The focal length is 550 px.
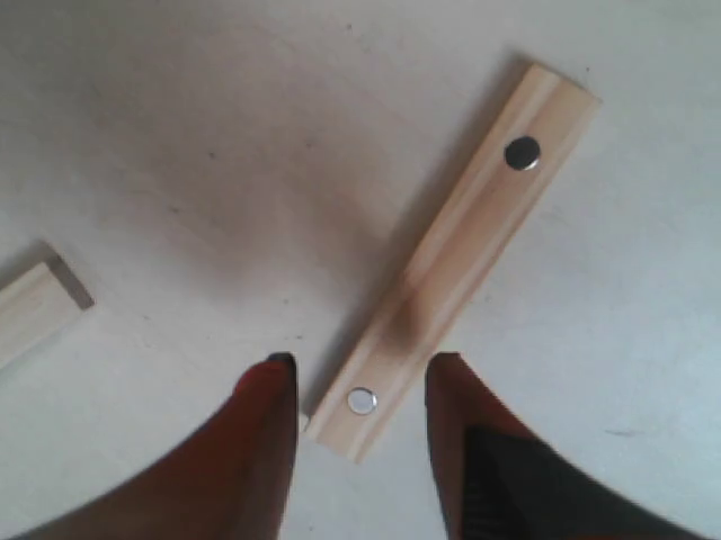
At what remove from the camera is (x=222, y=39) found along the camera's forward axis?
0.439ft

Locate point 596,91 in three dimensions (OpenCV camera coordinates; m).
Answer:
(0.052, -0.034, 0.123)

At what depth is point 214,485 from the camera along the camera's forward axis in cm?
6.9

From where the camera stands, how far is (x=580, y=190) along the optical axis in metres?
0.13

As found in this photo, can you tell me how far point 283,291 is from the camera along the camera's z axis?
148 millimetres

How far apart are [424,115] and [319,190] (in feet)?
0.10

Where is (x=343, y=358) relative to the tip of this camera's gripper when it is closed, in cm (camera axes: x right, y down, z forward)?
(-0.6, -0.1, 3.0)

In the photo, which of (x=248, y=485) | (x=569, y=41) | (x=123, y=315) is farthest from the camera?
(x=123, y=315)

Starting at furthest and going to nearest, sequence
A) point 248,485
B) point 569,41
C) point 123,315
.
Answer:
point 123,315
point 569,41
point 248,485

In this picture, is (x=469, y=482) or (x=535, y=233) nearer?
(x=469, y=482)

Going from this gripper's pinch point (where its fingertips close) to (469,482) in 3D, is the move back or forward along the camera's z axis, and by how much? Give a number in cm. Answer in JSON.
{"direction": "back", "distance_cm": 4.1}

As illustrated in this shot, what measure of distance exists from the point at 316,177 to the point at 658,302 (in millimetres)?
87

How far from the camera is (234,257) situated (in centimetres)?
14.7

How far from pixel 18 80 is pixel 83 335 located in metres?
0.07

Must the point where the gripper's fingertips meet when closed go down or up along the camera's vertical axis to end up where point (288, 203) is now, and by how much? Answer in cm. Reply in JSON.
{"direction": "up", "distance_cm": 4.3}

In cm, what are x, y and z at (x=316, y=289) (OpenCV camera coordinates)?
(-1.1, 1.2, 14.6)

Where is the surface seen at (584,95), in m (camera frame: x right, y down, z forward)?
(0.049, -0.032, 0.120)

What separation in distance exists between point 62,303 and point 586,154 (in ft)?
0.47

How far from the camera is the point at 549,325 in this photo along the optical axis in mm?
138

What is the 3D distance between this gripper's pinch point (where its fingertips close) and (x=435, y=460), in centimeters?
2.2

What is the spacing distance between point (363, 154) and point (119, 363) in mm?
94

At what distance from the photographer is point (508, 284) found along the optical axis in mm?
137

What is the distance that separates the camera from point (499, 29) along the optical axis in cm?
12.3

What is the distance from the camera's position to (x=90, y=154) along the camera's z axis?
0.15 m

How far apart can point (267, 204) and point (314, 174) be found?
1.5 centimetres

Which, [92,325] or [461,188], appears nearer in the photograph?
[461,188]

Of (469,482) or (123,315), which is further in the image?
(123,315)
